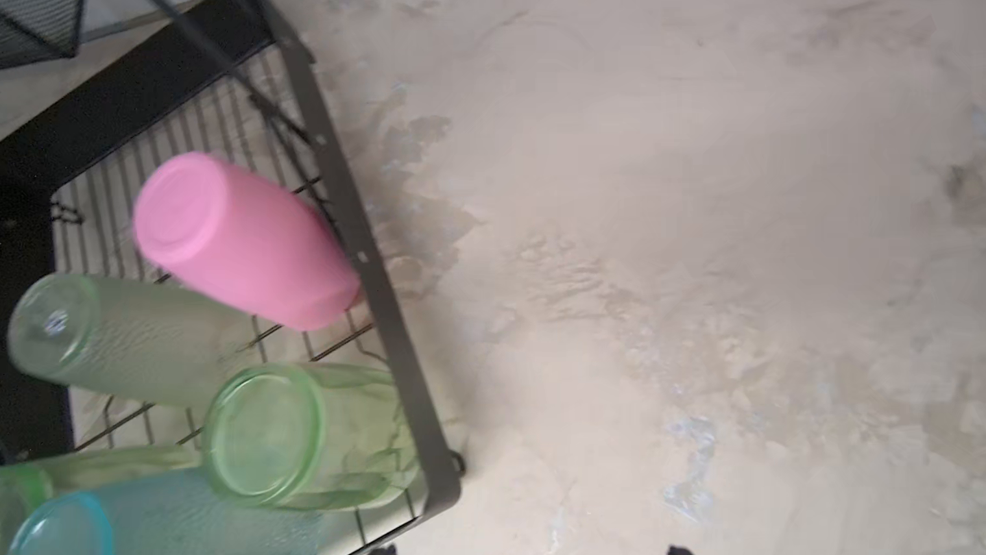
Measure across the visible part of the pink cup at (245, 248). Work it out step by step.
Physical size ≈ 6.7 cm
Opposite edges: (222, 301), (274, 183)
Apparent size = √((274 − 222)² + (301 − 183)²) = 129 px
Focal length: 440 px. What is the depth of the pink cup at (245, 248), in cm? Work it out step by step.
Depth = focal length × physical size ÷ apparent size = 440 × 6.7 ÷ 129 = 22.9 cm
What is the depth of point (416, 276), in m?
0.330
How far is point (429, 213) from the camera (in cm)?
33.9
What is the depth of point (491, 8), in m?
0.368
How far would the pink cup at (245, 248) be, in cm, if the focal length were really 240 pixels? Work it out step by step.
Depth = focal length × physical size ÷ apparent size = 240 × 6.7 ÷ 129 = 12.5 cm
